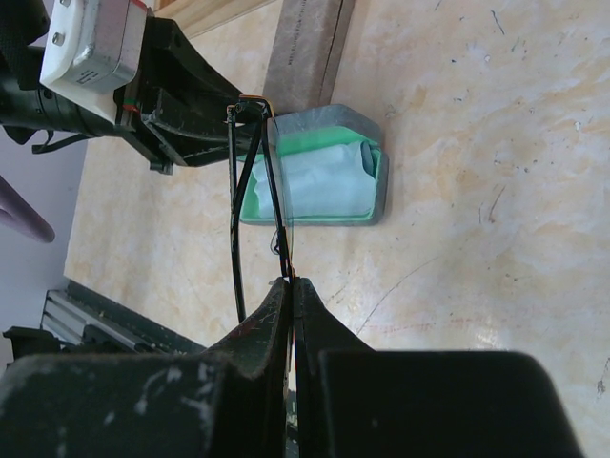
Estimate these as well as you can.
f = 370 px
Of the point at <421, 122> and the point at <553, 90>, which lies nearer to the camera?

The point at <553, 90>.

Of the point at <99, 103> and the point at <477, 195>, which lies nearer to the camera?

The point at <99, 103>.

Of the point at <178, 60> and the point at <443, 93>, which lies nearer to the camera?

The point at <178, 60>.

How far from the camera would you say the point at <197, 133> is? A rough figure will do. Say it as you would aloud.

Twenty-five centimetres.

